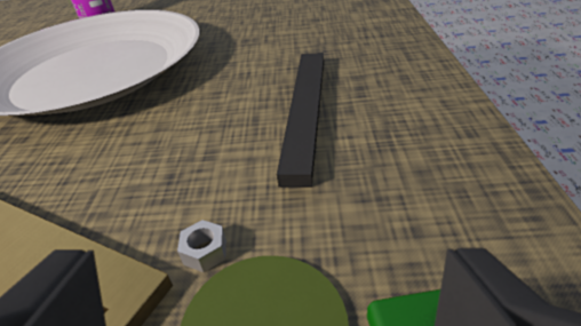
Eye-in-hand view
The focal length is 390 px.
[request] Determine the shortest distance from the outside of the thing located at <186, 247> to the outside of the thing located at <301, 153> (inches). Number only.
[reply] 2
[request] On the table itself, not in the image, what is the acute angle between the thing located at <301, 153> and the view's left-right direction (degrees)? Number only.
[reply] 84
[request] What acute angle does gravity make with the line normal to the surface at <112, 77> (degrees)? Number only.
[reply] 0
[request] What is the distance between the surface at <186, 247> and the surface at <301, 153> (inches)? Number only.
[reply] 4
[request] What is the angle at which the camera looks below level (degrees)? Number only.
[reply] 39
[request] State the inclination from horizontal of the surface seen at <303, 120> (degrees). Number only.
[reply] 0
